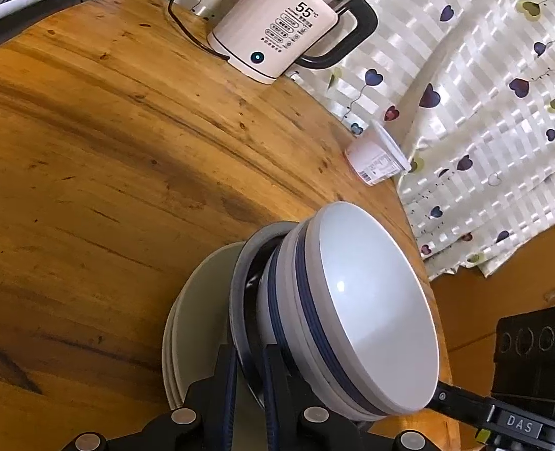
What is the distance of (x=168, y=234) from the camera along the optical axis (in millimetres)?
198

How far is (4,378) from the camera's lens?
0.278 ft

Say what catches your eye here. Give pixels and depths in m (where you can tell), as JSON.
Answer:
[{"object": "round wooden table", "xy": [45, 199], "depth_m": 0.145}, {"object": "heart-patterned cloth", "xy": [503, 86]}, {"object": "white yogurt cup", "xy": [377, 158], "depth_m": 0.533}, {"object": "grey-rimmed patterned dish", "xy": [242, 279], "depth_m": 0.133}, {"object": "cream electric kettle", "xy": [280, 26], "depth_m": 0.406}]

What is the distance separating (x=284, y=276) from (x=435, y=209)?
43.61 inches

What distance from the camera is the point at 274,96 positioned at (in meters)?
0.492

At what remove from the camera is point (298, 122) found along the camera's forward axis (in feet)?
1.624

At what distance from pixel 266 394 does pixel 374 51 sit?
75.9 centimetres

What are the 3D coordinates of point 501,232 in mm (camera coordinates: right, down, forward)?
(822, -13, 929)

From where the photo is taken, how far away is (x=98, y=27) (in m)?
0.270

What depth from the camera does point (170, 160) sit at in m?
0.236

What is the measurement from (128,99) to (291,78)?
1.597 feet

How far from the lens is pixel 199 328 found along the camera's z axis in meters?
0.142

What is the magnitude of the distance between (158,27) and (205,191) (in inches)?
12.31

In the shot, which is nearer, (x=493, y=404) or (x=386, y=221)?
(x=493, y=404)

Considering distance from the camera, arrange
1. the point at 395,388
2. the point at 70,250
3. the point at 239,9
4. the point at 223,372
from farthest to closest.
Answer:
1. the point at 239,9
2. the point at 70,250
3. the point at 395,388
4. the point at 223,372

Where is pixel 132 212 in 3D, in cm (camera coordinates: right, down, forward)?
(-9.2, -1.0, 18.5)

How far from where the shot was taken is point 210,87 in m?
0.355

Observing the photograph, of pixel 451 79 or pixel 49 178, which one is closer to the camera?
pixel 49 178
